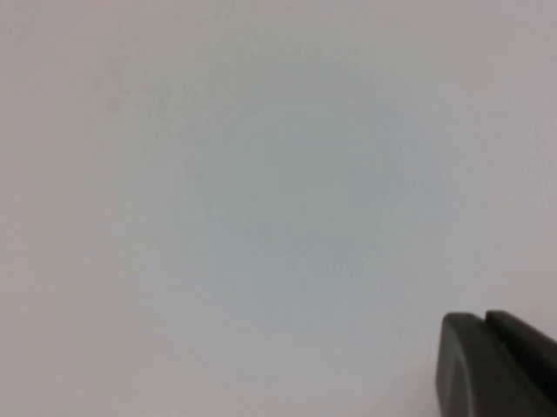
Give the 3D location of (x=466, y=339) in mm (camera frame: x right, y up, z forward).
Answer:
(35, -22, 96)

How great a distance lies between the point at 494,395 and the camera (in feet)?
0.247

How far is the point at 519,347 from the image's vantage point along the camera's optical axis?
93 mm

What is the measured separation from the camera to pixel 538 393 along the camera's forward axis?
7.7 cm

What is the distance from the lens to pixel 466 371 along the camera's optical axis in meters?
0.089

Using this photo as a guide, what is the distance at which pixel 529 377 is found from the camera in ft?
0.280

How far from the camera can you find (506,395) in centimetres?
7.5

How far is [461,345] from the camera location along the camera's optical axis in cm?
9.5

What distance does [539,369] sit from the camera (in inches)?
3.43

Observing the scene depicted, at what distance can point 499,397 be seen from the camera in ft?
0.246
